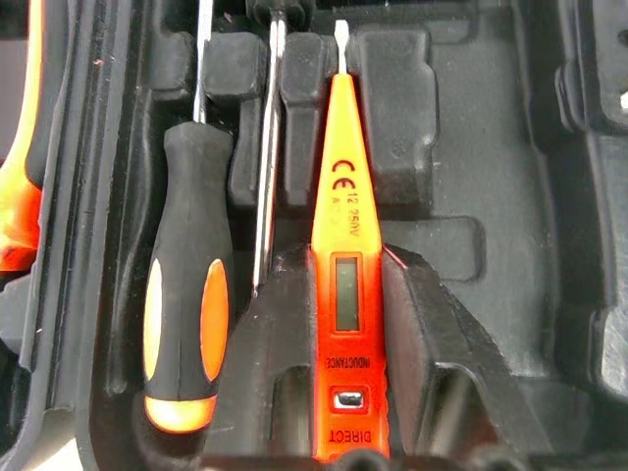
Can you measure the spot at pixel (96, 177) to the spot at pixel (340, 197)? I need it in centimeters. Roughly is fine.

Approximately 7 centimeters

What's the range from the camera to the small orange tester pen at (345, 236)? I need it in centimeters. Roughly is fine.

Approximately 9 centimeters

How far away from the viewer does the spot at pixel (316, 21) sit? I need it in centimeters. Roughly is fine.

Approximately 13 centimeters

